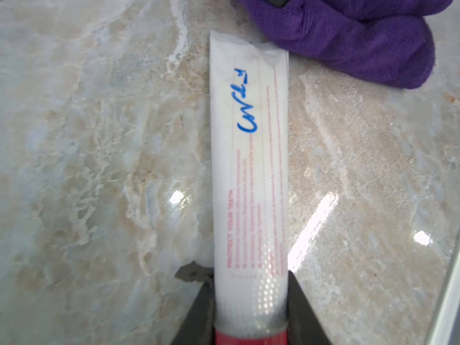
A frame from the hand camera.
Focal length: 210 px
### So if I just push forward from here, do I pass within 2.4cm of the white toothpaste tube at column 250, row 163? (Y/N)
N

### Depth reading at the white toothpaste tube?
9.7cm

### In the eye-in-hand camera, how far vertically is the cloth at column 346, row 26 from the gripper's approach line?
9.6cm up

### The cloth sideways from the fingers: how far?
5.7cm to the right

### How much farther forward along the tool axis is the cloth than the fingertips?
8.7cm

